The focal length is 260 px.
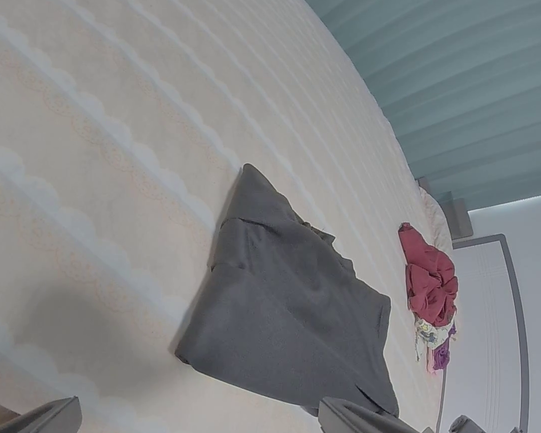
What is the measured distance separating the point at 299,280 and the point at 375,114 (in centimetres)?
101.7

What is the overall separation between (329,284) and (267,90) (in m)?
0.271

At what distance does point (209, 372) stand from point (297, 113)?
1.277ft

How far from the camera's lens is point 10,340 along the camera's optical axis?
0.249 ft

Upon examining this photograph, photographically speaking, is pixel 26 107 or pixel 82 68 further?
pixel 82 68

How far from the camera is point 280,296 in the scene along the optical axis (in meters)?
0.235

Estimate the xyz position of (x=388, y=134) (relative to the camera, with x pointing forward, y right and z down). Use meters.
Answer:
(1.140, 0.516, -0.361)

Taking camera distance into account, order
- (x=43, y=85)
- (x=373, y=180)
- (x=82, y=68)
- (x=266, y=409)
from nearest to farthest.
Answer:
(x=43, y=85), (x=82, y=68), (x=266, y=409), (x=373, y=180)

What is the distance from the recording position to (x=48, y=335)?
0.092 metres

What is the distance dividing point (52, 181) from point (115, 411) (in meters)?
0.146

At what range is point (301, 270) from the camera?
0.873 ft

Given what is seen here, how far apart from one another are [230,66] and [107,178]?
0.797 ft

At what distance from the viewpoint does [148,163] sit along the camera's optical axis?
18.0cm

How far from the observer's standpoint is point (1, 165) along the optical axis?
9.9cm

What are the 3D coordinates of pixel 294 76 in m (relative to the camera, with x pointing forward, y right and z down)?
(0.480, 0.053, -0.258)

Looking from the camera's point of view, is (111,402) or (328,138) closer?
(111,402)

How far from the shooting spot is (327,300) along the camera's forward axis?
28.7cm

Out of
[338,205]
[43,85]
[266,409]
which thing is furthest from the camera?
[338,205]

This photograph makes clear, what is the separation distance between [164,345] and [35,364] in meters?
0.081

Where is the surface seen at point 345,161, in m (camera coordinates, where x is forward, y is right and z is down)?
(0.528, 0.147, -0.109)

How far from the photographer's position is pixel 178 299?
0.533 feet

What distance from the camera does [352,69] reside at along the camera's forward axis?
1.061 m
